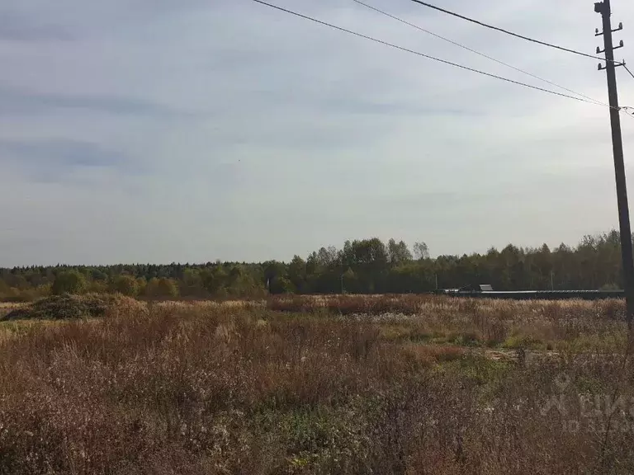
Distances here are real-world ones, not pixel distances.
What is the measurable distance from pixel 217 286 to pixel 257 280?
4782 mm

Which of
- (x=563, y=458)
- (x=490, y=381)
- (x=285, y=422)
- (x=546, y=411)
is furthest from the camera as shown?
(x=490, y=381)

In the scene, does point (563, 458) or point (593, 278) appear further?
point (593, 278)

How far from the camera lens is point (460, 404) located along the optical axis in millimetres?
6570

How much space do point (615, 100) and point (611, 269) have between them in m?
66.0

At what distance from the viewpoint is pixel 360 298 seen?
38.8 meters

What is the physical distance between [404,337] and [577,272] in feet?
217

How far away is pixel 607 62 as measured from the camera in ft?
49.8

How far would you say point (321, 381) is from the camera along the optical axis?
29.4 ft

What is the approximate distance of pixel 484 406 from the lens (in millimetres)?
7317

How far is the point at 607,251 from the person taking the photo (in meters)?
77.0

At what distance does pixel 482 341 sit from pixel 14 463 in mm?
14422

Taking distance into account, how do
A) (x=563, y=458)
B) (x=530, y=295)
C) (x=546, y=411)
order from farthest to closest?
1. (x=530, y=295)
2. (x=546, y=411)
3. (x=563, y=458)

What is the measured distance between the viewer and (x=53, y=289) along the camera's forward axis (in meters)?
71.4

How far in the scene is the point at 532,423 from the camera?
19.1ft

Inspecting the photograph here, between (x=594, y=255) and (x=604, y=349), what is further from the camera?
(x=594, y=255)

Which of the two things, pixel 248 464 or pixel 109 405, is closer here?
pixel 248 464

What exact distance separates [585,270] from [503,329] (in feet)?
209

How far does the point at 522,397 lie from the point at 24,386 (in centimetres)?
552

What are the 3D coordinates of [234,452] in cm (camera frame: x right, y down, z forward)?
(-74, 193, 594)

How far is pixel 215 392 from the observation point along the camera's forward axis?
326 inches

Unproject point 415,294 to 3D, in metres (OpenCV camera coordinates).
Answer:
(7.01, 4.08, 46.50)

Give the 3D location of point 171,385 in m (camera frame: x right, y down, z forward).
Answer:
(-1.83, 1.87, 8.36)
